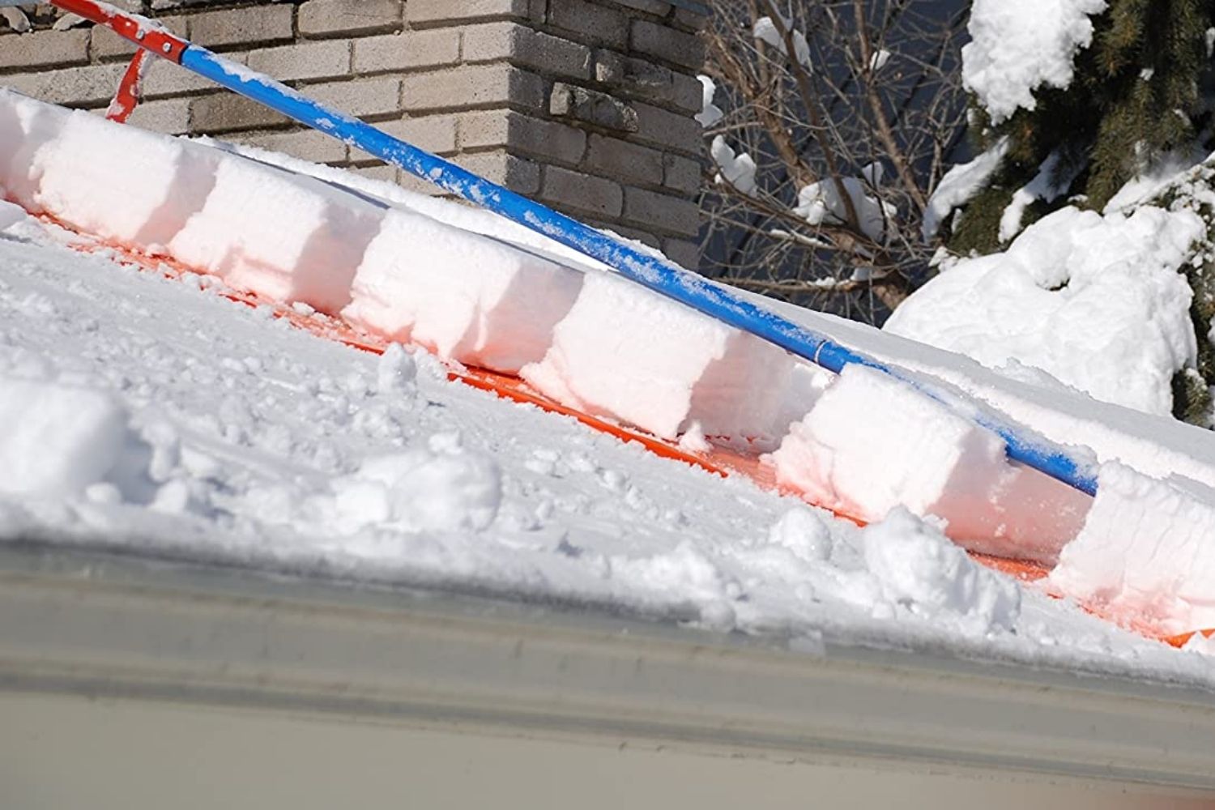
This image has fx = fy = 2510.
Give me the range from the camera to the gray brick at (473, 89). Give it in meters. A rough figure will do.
about 3.5 m
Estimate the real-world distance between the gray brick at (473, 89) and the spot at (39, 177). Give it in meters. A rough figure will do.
about 1.3 m
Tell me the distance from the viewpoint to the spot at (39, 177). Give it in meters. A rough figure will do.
about 2.2 m
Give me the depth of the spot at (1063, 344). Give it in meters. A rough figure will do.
about 3.9 m
